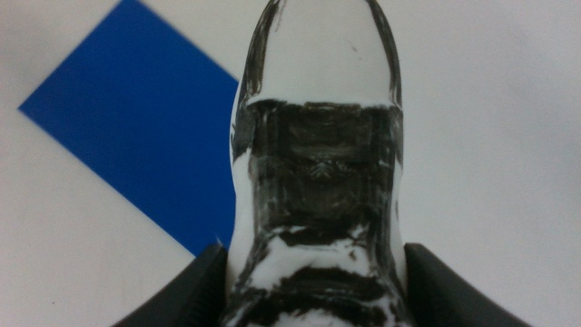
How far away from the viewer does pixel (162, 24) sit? 24.7 centimeters.
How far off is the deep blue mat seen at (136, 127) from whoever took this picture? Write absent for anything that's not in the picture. 24.0 centimeters.
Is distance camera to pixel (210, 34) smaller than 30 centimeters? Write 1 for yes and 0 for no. 1
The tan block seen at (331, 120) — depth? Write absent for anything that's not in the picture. absent
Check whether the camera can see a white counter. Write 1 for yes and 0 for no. 1
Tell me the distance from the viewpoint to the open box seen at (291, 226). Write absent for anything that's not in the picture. absent
